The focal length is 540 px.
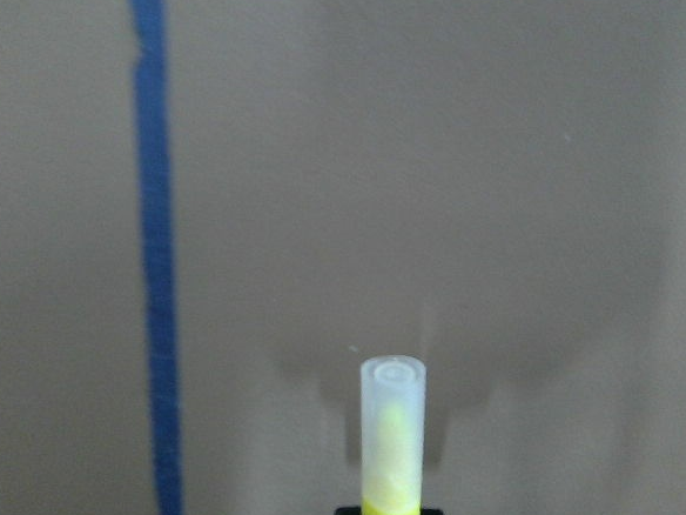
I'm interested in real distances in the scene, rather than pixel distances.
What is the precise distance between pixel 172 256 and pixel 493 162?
0.099m

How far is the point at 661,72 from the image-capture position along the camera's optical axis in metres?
0.146

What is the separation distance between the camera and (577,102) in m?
0.148

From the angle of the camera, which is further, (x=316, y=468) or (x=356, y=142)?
(x=316, y=468)

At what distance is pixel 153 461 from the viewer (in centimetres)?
18.2

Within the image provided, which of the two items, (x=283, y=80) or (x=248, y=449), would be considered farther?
(x=248, y=449)

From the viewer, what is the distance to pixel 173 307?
0.551 ft

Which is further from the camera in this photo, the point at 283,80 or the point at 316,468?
the point at 316,468

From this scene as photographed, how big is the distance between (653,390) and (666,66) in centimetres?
9.6

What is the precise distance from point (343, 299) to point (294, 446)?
0.173 ft

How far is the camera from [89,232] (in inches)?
6.42

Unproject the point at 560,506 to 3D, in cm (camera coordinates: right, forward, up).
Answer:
(7.1, 18.0, -8.1)

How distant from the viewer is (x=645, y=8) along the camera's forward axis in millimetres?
142

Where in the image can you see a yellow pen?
(391, 448)

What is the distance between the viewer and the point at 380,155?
0.154 meters

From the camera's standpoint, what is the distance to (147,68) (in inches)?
5.92

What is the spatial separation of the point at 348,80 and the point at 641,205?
0.090 meters

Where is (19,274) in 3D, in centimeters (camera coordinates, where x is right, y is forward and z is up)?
(-10.0, 16.7, -0.5)
